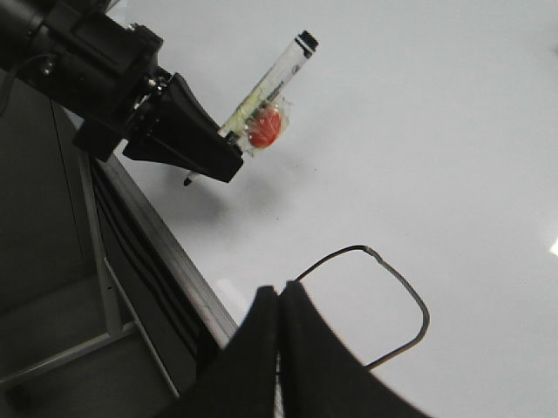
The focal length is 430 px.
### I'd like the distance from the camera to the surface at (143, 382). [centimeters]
~113.2 cm

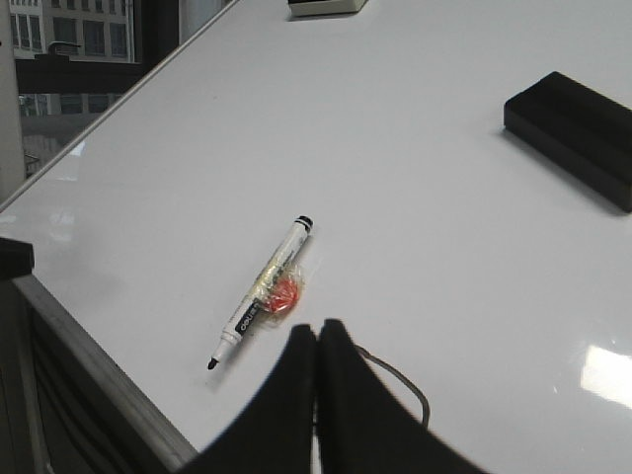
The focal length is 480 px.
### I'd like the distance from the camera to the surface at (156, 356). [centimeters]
~38.9 cm

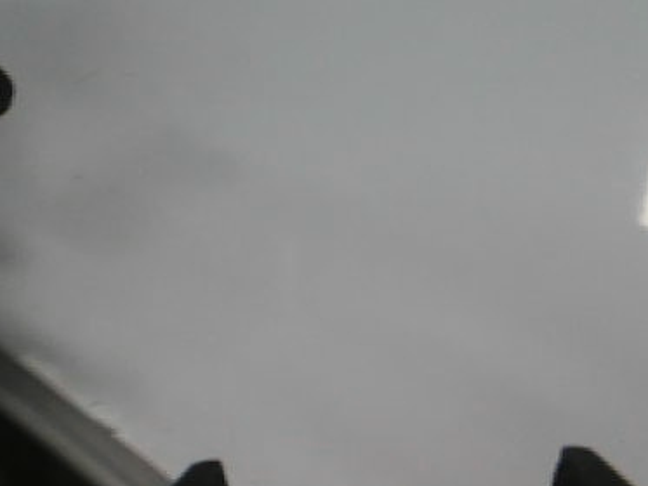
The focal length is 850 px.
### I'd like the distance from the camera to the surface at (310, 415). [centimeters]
~33.2 cm

